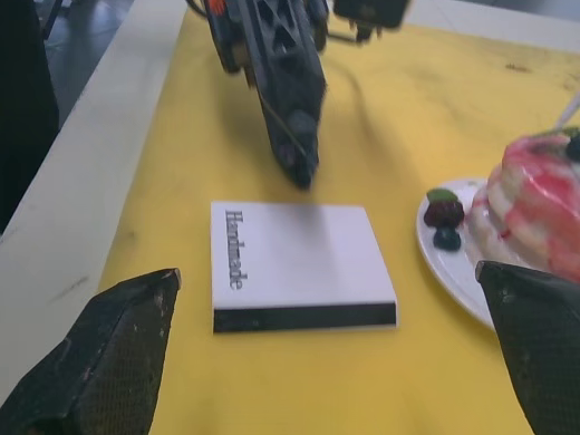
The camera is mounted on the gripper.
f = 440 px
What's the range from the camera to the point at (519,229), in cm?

Its depth is about 19 centimetres.

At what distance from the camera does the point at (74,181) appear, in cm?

Depth: 24 centimetres.

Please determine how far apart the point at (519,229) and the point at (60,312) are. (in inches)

That's roughly 8 inches.

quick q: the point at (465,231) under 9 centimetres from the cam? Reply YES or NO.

NO

